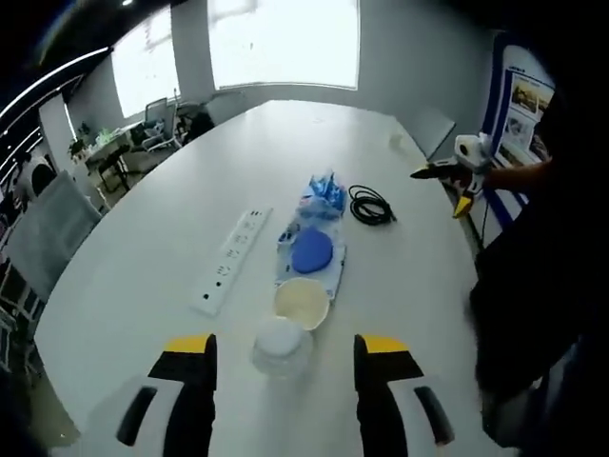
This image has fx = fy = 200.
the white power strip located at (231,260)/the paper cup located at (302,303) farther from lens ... white power strip
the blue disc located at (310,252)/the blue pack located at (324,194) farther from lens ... blue pack
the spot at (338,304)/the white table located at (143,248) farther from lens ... white table located at (143,248)
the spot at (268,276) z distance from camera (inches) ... 14.8
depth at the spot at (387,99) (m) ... 1.556
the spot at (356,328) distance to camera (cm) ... 30.3
